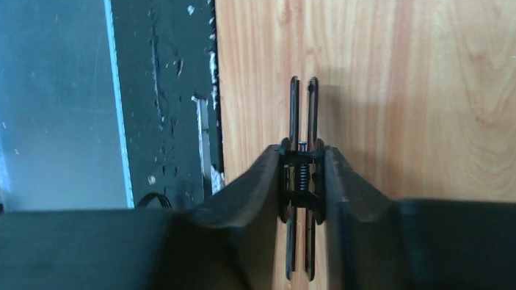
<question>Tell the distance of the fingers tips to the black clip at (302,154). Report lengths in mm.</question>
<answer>14</answer>
